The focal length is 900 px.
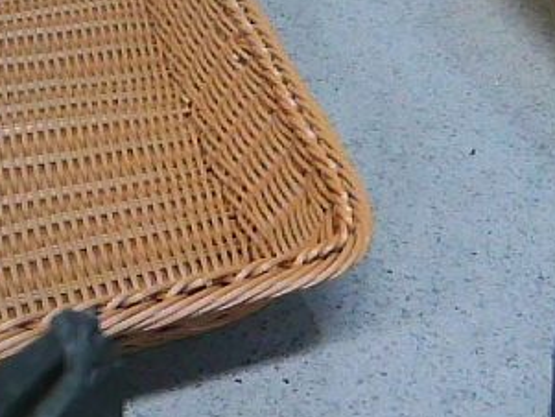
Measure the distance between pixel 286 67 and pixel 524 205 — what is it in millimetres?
145

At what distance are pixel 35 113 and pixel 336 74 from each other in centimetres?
17.3

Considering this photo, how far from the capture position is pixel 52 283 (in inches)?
15.42

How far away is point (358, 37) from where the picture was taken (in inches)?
22.31

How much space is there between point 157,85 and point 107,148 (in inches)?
2.33

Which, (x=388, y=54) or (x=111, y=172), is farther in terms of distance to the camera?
(x=388, y=54)

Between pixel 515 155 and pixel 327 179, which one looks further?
pixel 515 155

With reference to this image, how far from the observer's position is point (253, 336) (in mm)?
393

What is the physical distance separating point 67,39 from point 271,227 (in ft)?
0.631

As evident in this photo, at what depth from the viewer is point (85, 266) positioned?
15.72 inches

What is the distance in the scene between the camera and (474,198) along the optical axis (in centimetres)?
46.4

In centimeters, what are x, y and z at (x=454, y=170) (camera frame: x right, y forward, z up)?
(9.5, 47.9, 2.0)

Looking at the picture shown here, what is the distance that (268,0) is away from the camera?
1.935 feet

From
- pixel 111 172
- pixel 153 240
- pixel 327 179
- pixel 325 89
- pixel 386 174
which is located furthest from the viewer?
pixel 325 89

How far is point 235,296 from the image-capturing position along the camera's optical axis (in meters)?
0.323

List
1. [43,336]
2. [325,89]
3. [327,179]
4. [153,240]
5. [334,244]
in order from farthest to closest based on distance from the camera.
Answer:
[325,89] > [153,240] > [327,179] > [334,244] > [43,336]

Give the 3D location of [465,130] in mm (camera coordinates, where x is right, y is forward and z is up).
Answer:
(107, 505, 44)

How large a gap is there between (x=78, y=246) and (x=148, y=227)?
3.1 centimetres

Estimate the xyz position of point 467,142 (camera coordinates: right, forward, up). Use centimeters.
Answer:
(10.6, 49.6, 3.6)

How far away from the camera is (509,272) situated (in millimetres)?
428

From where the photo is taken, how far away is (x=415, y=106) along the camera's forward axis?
518 mm

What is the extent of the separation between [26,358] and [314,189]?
29.1cm

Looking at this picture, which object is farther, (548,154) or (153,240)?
(548,154)
